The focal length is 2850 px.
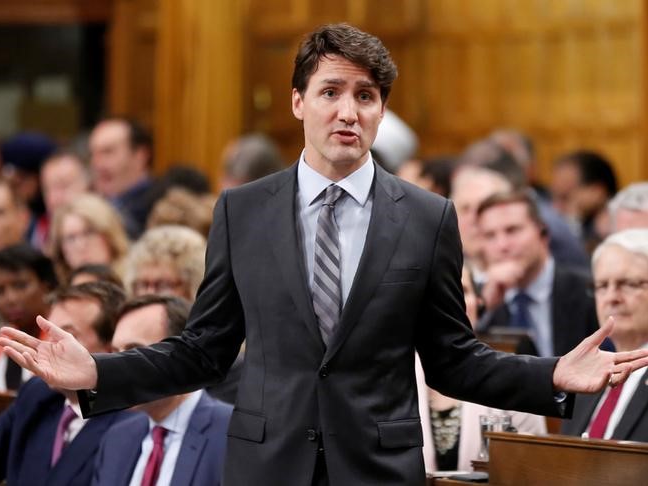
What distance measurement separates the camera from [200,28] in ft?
59.1

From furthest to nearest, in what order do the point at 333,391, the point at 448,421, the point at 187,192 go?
the point at 187,192
the point at 448,421
the point at 333,391

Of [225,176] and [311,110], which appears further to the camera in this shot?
[225,176]

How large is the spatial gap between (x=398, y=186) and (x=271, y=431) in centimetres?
61

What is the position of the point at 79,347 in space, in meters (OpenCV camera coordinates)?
(-0.47, 0.20, 5.54)

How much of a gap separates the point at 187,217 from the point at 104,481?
5130 millimetres

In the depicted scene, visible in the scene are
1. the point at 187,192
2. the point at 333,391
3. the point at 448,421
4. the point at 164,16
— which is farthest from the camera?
the point at 164,16

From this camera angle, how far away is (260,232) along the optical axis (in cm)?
559

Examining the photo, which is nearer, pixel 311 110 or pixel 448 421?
pixel 311 110

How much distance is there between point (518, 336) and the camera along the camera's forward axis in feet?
33.1

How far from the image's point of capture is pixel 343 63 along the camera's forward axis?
5.48 m

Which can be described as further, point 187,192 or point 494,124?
point 494,124

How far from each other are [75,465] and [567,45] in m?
11.6

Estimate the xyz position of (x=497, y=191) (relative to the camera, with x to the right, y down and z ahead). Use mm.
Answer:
(749, -222, 12304)

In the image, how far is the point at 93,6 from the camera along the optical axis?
67.9ft

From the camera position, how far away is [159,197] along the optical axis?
14.5m

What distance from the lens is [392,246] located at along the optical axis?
5.49 m

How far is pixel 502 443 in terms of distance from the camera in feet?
22.1

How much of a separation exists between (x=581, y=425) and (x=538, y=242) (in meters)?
3.50

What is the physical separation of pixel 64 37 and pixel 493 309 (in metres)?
10.2

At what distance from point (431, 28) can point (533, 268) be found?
850 cm

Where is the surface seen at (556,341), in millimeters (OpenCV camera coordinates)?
(913, 387, 11195)

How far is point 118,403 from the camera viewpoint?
18.4ft
